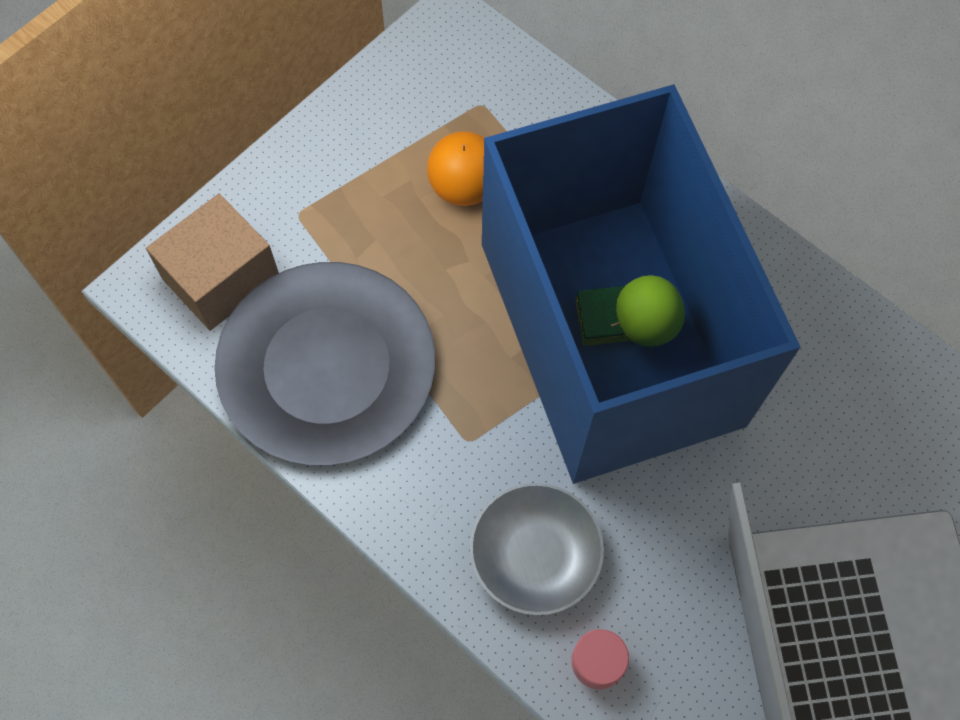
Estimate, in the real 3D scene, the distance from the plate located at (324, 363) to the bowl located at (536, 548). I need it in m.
0.31
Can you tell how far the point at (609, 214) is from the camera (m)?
1.35
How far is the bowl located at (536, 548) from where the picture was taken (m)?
1.20
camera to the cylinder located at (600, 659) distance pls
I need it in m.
1.13
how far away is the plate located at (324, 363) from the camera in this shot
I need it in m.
1.28
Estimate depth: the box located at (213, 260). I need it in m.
1.24
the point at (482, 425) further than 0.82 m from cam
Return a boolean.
True
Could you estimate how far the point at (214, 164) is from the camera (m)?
1.64
